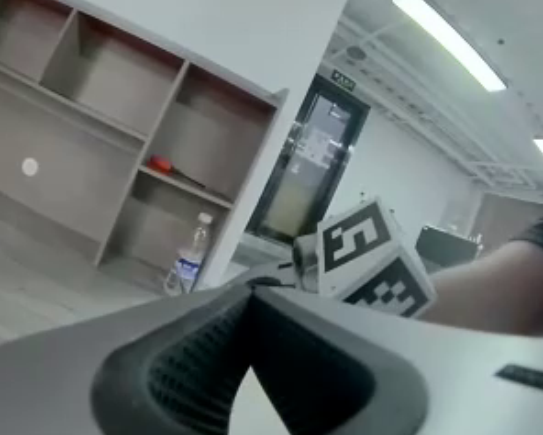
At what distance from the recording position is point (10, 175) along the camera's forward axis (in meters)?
0.583

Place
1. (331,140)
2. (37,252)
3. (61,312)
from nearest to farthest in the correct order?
1. (61,312)
2. (37,252)
3. (331,140)

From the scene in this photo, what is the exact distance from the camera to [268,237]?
3912 mm

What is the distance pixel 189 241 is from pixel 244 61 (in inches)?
20.43

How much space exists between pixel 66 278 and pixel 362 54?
2.886 meters

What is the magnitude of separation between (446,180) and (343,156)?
204.1 centimetres

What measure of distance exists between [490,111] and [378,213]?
12.226 feet

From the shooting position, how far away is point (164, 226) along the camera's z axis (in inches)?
29.55

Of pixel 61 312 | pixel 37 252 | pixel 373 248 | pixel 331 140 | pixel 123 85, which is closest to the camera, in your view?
pixel 373 248

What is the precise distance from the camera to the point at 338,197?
3.873 m

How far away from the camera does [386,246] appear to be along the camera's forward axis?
0.167 meters

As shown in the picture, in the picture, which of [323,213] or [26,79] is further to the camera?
[323,213]

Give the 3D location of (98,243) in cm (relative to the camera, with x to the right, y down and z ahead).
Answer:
(-47.7, 8.8, 69.9)

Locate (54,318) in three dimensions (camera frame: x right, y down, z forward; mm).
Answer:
(-357, 188, 392)

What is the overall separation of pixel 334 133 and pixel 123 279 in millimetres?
3596

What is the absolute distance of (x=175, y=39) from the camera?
626 millimetres

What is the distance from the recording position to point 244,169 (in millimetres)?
693

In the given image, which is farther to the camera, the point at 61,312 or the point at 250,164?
the point at 250,164

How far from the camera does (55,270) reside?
49.7 centimetres

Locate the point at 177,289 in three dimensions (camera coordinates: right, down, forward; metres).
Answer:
(-0.231, 0.184, 0.674)

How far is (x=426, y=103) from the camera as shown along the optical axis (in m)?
3.215

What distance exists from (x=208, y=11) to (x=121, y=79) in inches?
12.38

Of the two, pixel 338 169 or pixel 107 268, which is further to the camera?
pixel 338 169
